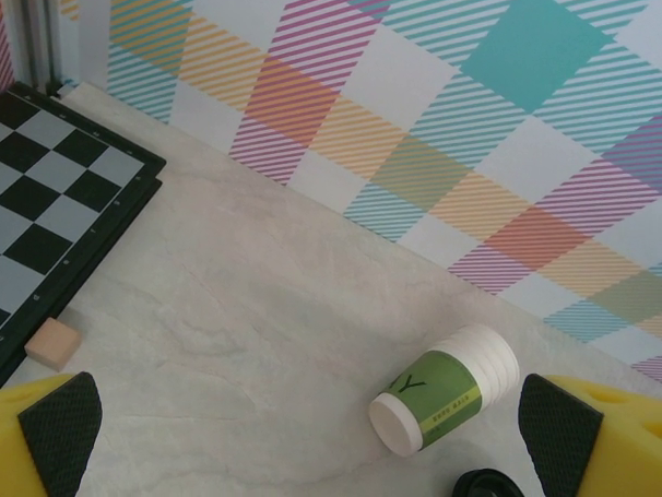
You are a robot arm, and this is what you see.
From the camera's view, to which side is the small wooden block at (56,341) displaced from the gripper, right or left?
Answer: left
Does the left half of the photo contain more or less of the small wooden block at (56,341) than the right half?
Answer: more
